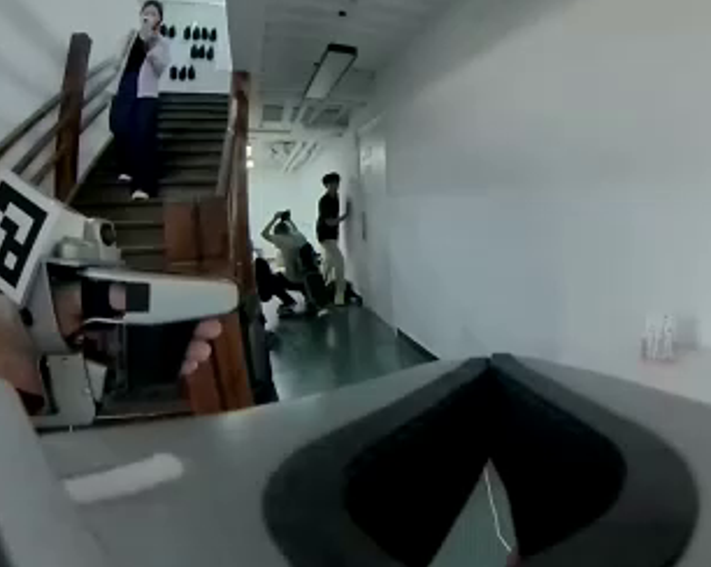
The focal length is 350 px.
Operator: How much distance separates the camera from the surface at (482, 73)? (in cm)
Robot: 159.9 cm
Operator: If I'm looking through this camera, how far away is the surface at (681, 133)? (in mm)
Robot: 676 mm
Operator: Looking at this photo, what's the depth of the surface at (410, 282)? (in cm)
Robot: 299.1 cm
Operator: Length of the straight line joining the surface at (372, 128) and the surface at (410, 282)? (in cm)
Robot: 167.5 cm
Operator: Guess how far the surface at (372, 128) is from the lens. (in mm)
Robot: 3468 mm
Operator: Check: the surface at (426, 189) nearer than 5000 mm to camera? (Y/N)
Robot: Y
